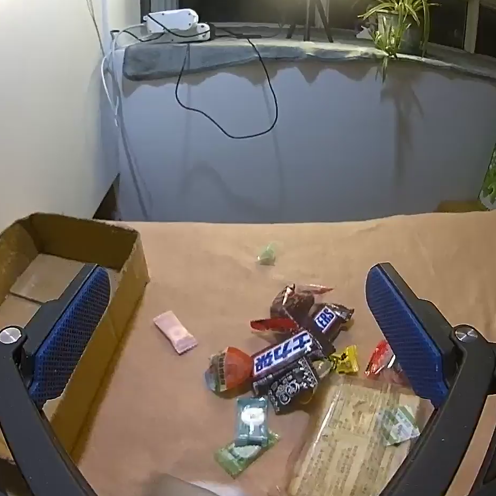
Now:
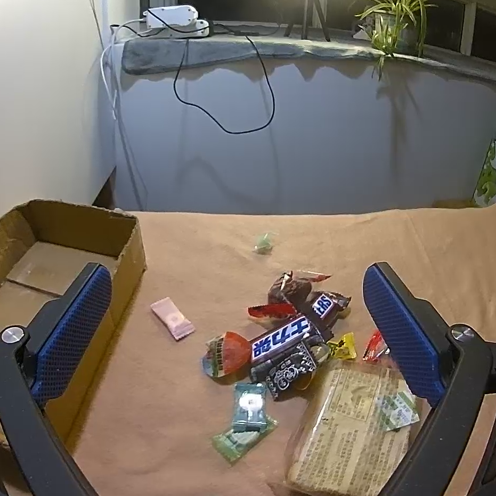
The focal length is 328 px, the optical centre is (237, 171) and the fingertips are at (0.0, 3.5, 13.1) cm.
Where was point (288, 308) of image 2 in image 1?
[290, 322]
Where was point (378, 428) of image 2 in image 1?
[378, 443]
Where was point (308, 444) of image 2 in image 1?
[308, 460]
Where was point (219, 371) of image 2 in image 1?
[222, 385]
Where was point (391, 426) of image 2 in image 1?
[392, 441]
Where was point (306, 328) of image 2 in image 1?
[308, 343]
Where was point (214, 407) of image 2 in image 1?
[217, 421]
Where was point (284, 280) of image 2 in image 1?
[287, 293]
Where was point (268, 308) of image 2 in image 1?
[271, 322]
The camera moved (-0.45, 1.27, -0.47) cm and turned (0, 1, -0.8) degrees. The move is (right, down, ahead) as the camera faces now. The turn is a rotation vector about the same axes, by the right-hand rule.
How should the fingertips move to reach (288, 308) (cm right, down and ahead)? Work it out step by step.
Match in image 1: (290, 322)
Lens distortion: too large to triangulate
Estimated depth ≈ 26.0 cm
Right of the camera ≈ 4.4 cm
Down from the camera ≈ 11.6 cm
Offset = (right, down, depth) − fingertips = (4.4, 11.6, 26.0) − (0.0, 3.5, 13.1) = (4.4, 8.1, 12.9) cm
Is that point where the fingertips would close? no
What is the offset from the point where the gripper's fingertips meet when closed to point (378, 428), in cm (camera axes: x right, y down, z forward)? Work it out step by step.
Match in image 1: (378, 443)
Lens distortion: too large to triangulate
Estimated depth ≈ 15.6 cm
Right of the camera ≈ 9.6 cm
Down from the camera ≈ 17.5 cm
Offset = (right, down, depth) − fingertips = (9.6, 17.5, 15.6) − (0.0, 3.5, 13.1) = (9.6, 14.0, 2.5) cm
Is that point where the fingertips would close? no
